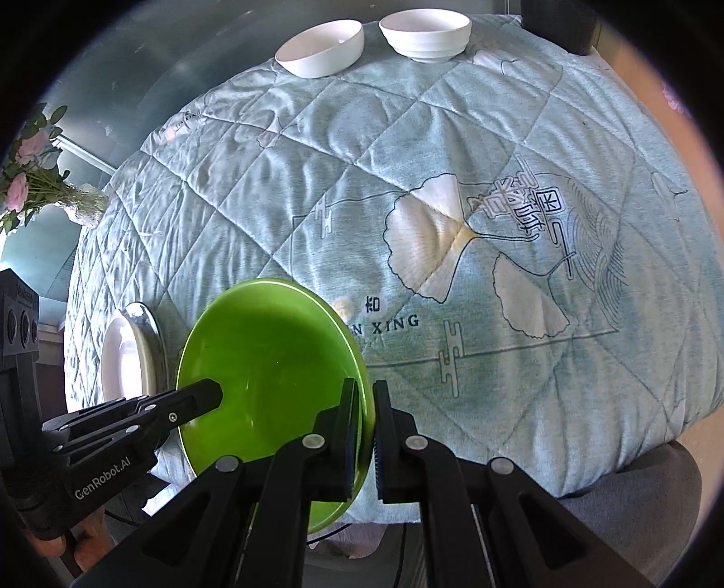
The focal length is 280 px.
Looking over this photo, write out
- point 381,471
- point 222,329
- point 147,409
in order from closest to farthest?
point 381,471
point 147,409
point 222,329

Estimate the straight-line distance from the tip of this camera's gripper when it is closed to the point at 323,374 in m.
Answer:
0.03

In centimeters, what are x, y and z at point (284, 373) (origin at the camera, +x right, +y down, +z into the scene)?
(-4.9, 3.7, 16.3)

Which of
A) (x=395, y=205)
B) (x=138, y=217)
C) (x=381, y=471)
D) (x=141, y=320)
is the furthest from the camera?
(x=138, y=217)

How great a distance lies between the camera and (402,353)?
0.562 feet

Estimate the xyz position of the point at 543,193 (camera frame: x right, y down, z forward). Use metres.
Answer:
(0.131, -0.088, 0.159)

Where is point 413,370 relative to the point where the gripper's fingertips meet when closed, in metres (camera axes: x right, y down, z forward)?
(0.029, -0.001, 0.039)

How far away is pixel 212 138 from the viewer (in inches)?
11.04

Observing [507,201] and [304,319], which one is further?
[507,201]

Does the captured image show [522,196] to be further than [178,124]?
No

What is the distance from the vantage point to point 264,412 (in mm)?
159

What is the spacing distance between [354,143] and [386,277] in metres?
0.13

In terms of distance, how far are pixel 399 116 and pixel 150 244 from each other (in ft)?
1.09

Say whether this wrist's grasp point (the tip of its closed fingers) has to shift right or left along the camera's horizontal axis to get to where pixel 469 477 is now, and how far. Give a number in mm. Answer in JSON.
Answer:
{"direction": "right", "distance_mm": 29}

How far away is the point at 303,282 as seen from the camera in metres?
0.20

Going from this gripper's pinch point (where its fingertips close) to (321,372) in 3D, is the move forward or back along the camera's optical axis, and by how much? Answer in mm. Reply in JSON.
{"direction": "forward", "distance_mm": 25}

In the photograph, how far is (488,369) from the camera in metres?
0.15

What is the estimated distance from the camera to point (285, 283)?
12.4cm

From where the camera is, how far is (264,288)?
0.13 meters

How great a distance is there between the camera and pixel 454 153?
0.18 meters

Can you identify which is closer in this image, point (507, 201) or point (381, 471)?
point (381, 471)

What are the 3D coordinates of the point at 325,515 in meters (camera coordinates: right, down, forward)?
(-0.016, 0.082, 0.091)

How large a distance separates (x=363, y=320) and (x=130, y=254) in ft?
1.21

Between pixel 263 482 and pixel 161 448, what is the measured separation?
10.69 inches

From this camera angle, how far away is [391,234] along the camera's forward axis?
0.19 meters

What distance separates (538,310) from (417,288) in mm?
81

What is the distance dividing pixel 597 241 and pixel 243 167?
329 mm
